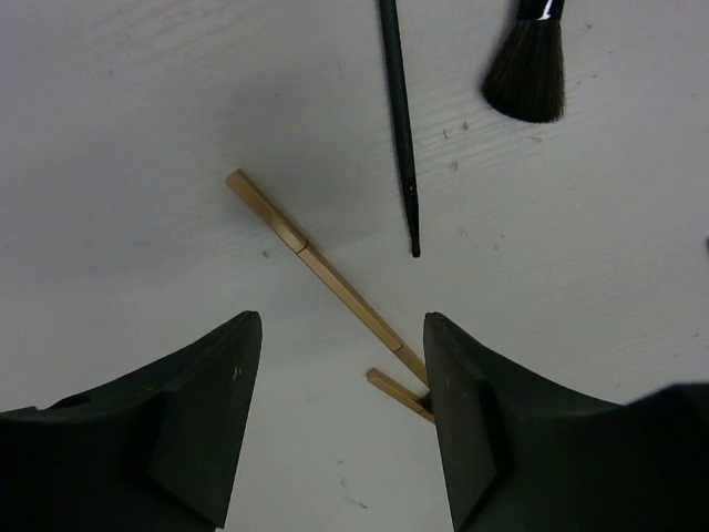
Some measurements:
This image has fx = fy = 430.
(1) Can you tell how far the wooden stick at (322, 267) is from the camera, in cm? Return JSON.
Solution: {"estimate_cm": 18.6}
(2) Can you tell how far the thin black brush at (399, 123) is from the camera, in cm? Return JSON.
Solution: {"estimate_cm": 15.7}
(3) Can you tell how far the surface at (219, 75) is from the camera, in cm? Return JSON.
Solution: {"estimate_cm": 14.5}
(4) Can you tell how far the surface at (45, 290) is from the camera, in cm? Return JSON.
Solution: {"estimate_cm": 18.1}
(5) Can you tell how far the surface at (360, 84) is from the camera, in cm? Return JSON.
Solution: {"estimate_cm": 15.1}
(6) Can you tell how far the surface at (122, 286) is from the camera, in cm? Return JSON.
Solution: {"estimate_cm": 18.4}
